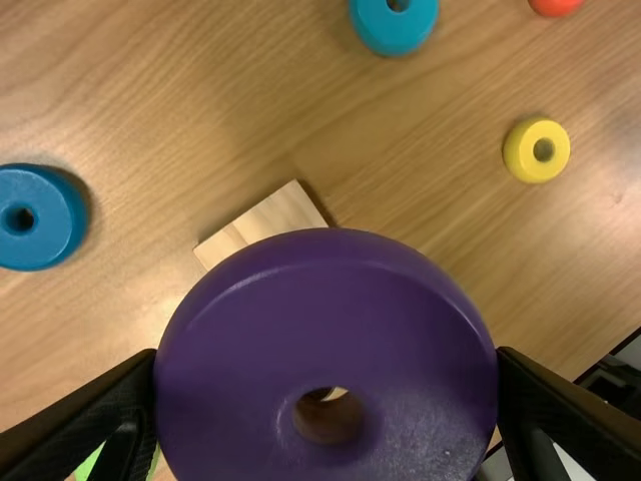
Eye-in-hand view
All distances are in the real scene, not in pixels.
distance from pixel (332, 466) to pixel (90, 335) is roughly 9.9 in
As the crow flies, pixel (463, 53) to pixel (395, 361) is 11.1 in.
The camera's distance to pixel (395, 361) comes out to 3.0 in.
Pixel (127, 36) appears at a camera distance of 9.8 in.
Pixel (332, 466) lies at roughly 3.3 in from the camera.
